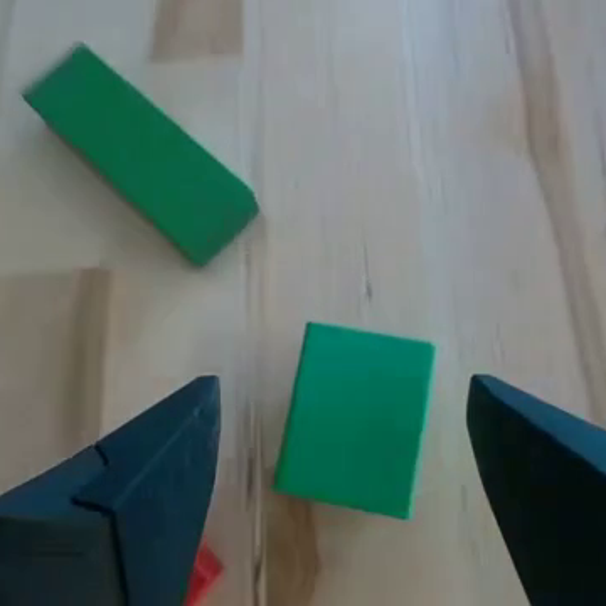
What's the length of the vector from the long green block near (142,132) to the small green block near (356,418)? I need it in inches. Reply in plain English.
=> Roughly 3.9 inches.
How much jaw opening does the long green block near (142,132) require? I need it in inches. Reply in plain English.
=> roughly 1.0 inches
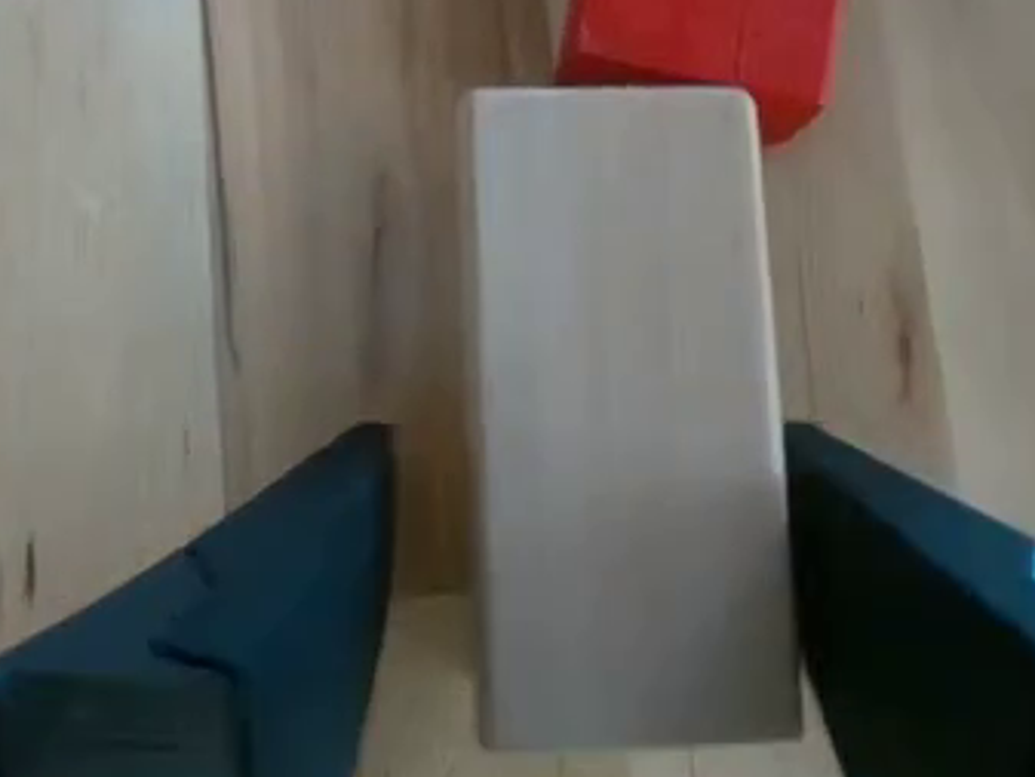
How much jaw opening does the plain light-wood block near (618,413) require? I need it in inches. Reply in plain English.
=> roughly 1.2 inches
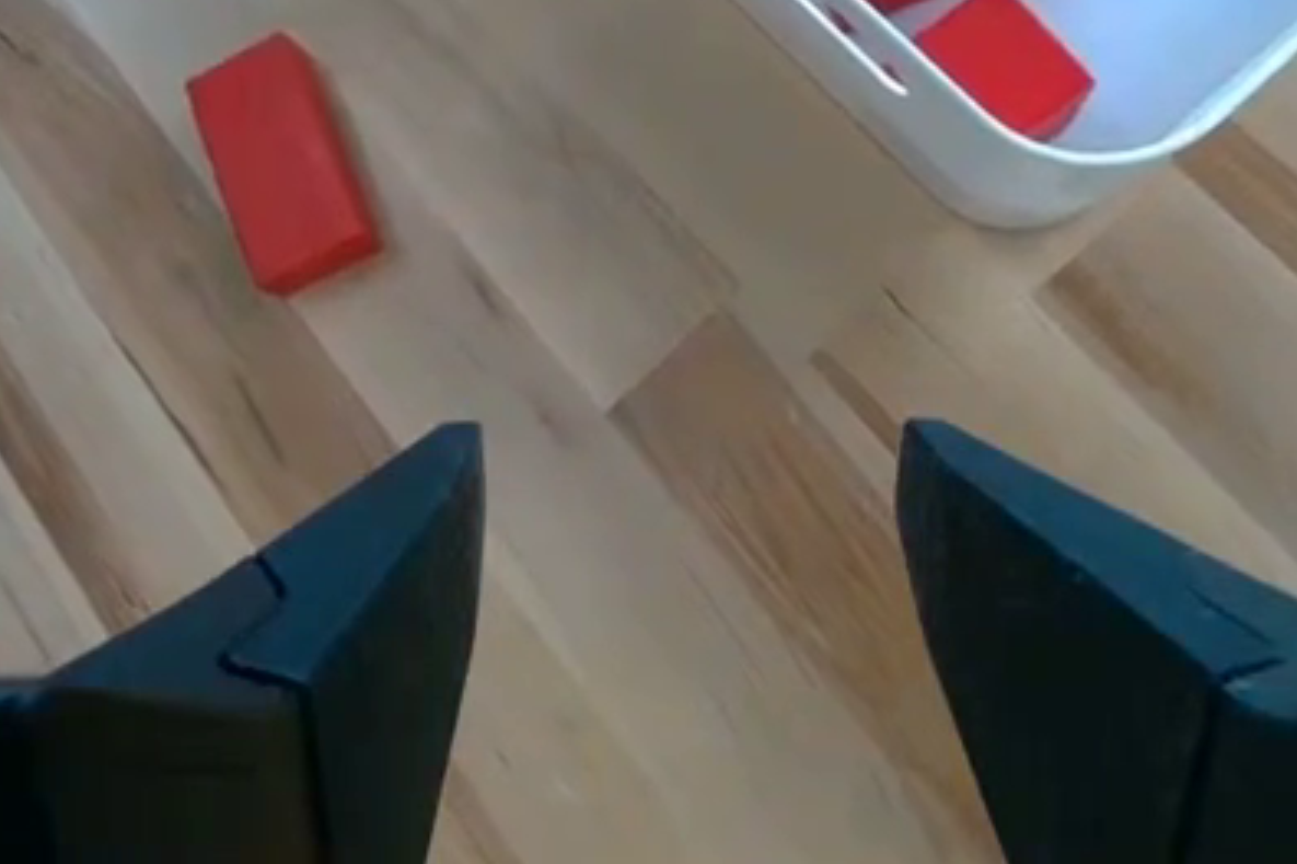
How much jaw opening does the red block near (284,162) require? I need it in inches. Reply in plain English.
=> roughly 1.4 inches
